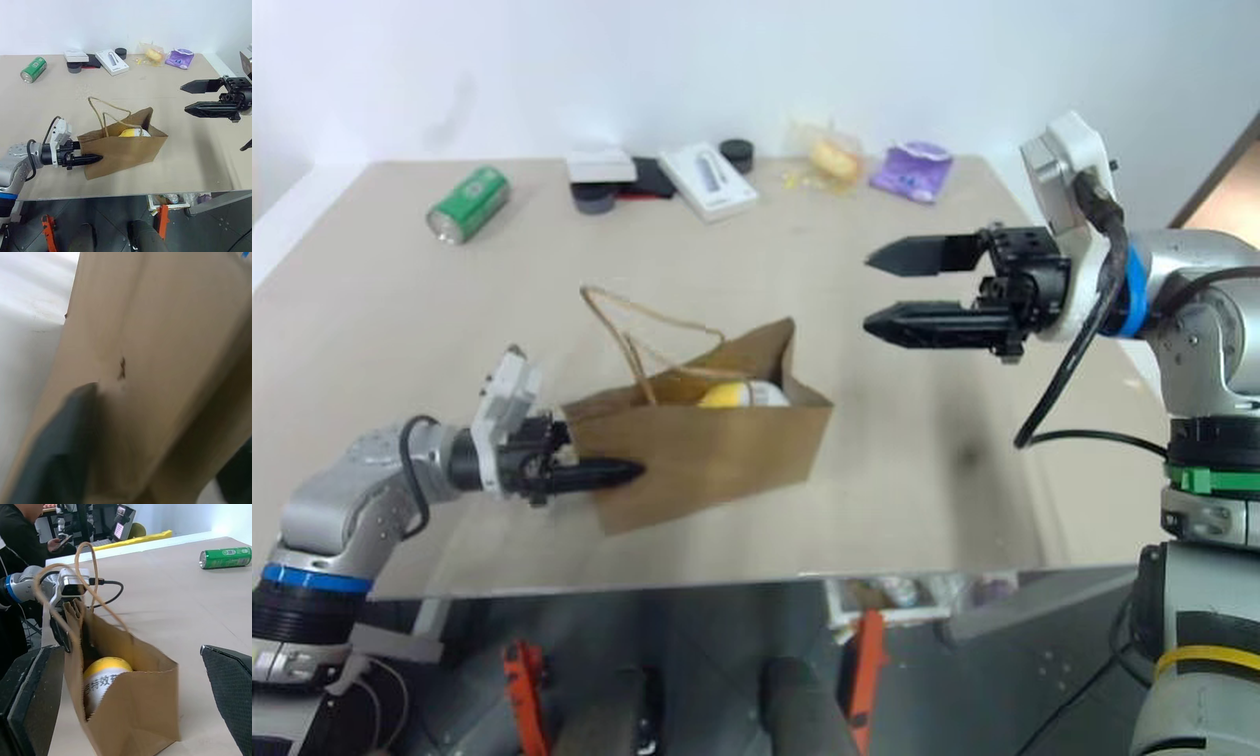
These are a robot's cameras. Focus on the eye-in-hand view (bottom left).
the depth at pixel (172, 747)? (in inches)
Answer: Pixel (172, 747) sits about 10.0 in away.
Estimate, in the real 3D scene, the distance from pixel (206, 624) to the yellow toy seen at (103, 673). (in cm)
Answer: Approximately 27.5 cm.
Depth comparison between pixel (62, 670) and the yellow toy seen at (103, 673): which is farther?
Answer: My answer is the yellow toy seen at (103, 673).
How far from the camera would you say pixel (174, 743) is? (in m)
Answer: About 0.257 m.
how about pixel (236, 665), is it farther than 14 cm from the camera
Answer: no
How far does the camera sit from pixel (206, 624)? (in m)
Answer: Roughly 0.437 m.
